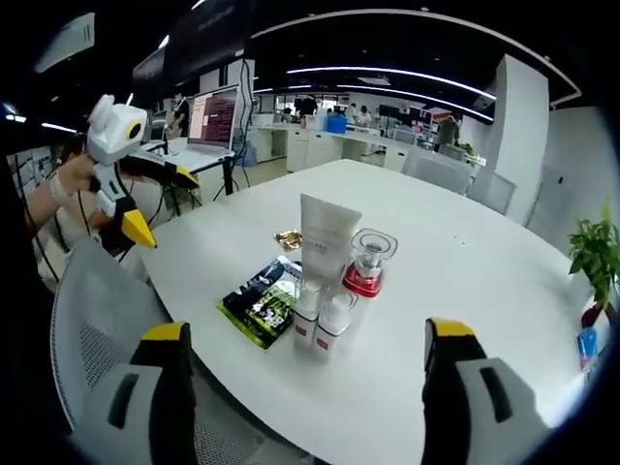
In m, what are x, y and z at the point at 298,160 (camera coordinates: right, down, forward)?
(-0.147, -1.091, 2.944)

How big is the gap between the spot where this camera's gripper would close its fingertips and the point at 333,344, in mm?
83

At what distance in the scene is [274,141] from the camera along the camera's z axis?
3606 millimetres

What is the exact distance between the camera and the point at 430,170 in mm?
1068

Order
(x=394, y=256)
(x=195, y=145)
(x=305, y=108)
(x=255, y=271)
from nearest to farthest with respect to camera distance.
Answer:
(x=255, y=271), (x=394, y=256), (x=195, y=145), (x=305, y=108)

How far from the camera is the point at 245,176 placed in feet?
8.924

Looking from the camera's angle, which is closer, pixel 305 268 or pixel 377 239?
pixel 377 239

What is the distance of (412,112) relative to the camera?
354.1 cm

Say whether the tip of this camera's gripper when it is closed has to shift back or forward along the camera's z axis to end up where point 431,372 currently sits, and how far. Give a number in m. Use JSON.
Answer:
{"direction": "back", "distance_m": 0.069}

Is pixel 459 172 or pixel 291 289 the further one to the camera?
pixel 459 172

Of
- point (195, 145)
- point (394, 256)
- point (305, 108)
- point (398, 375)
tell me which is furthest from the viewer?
point (305, 108)

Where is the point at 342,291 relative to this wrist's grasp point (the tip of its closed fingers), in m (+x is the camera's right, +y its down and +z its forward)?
(0.019, -0.002, 0.051)

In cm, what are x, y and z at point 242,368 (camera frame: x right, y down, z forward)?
(-8.2, 17.0, 20.5)

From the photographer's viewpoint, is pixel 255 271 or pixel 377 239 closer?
pixel 377 239

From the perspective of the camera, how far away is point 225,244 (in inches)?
16.36

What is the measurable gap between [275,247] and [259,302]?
0.146m

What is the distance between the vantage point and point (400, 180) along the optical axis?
2.944 feet

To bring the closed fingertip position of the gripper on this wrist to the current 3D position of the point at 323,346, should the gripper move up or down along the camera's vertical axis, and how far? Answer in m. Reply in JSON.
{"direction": "down", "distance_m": 0.069}

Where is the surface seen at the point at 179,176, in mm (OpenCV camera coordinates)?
(-189, -82, 249)

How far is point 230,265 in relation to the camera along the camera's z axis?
363 millimetres

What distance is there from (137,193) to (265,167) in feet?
7.728

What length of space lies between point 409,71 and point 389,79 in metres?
0.948

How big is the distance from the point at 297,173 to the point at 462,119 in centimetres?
532.2

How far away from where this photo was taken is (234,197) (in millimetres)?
624

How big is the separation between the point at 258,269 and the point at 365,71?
5493mm

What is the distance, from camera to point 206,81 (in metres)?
2.985

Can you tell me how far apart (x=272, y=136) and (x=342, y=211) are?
12.644ft
